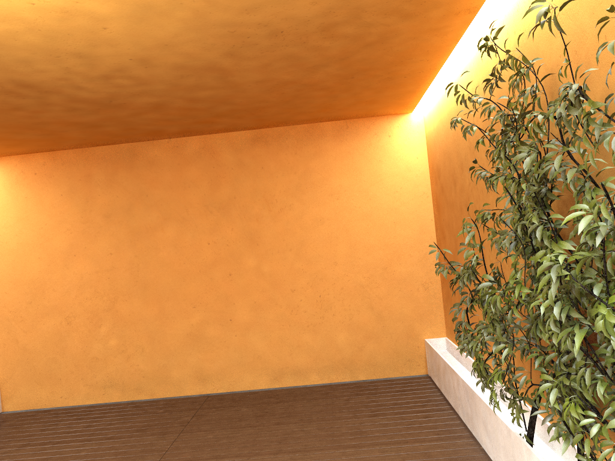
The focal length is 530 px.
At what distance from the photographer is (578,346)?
1673 millimetres

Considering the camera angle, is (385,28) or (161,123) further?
(161,123)

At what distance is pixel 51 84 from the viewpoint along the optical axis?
398 cm

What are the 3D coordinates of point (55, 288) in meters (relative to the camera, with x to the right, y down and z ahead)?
(-2.96, 0.68, 6.27)

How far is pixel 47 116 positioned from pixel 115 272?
2094mm

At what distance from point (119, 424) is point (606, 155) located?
4.91 m

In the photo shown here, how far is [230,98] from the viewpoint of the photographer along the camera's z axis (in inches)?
189

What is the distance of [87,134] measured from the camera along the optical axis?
5624 mm

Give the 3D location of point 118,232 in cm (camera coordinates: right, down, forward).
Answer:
(-222, 2, 625)

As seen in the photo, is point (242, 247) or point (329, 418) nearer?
point (329, 418)

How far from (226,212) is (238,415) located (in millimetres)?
2254

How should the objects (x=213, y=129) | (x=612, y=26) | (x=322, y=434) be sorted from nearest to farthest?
(x=612, y=26)
(x=322, y=434)
(x=213, y=129)

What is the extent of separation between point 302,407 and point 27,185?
13.5 feet

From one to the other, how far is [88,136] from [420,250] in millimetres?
3870

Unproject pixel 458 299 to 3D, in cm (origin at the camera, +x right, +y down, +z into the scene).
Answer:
(150, 69, 530)

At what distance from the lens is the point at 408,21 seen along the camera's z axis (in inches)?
136

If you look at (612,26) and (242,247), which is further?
(242,247)

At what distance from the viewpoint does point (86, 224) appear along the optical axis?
20.6 ft

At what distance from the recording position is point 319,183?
6.16 m

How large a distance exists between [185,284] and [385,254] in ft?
7.69

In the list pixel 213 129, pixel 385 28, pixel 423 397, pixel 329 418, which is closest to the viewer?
pixel 385 28

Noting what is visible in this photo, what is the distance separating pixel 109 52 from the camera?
3.48 meters

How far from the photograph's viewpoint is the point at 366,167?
614 cm
